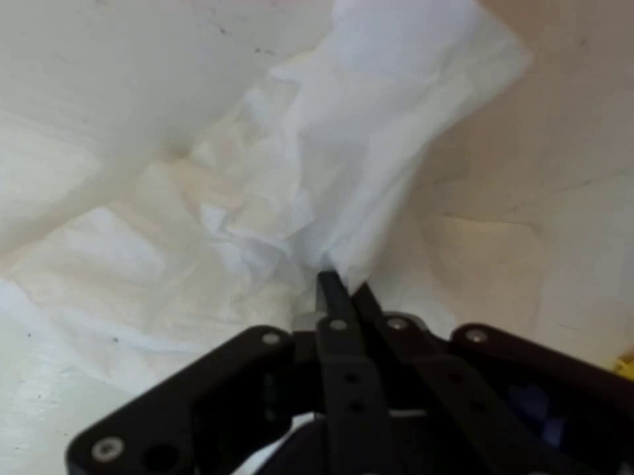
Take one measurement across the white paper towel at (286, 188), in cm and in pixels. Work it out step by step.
Actual size ≈ 17.9 cm
Endpoints: (72, 349), (503, 26)
Size in the image = sqrt((503 - 72)^2 + (349 - 26)^2) = 539 px
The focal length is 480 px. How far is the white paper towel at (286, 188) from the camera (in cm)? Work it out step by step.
Distance from the camera = focal length * actual size / size in the image = 480 * 17.9 / 539 = 15.9 cm
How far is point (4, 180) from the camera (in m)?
0.153
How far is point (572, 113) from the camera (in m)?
0.179
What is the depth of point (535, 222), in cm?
19.9
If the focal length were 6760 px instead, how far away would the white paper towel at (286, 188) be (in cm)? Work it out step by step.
Distance from the camera = focal length * actual size / size in the image = 6760 * 17.9 / 539 = 224.5 cm
